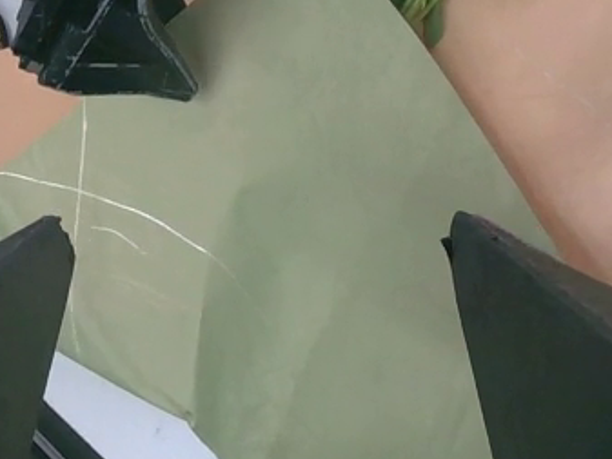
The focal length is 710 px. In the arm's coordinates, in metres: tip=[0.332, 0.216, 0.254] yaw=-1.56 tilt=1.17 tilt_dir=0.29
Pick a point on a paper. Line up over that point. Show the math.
Paper: at (262, 291)
Spot straight below the gripper: (532, 263)
Gap right in the picture ≈ -0.153 m
Gap up in the picture ≈ -0.011 m
Picture right, in the arm's axes = (cos(yaw), sin(yaw)) = (cos(-1.56), sin(-1.56)) = (0.011, -1.000)
Picture up, in the arm's axes = (-sin(yaw), cos(yaw)) = (1.000, 0.011)
Move = gap right × picture right + gap up × picture up = -0.153 × (0.011, -1.000) + (-0.011) × (1.000, 0.011) = (-0.013, 0.153) m
Goal = tip + move = (0.332, 0.216) + (-0.013, 0.153) = (0.319, 0.369) m
Distance to move = √((-0.013)² + 0.153²) = 0.154 m
Lined up to begin with (within 0.02 m)? 0.154 ≥ 0.02, so no
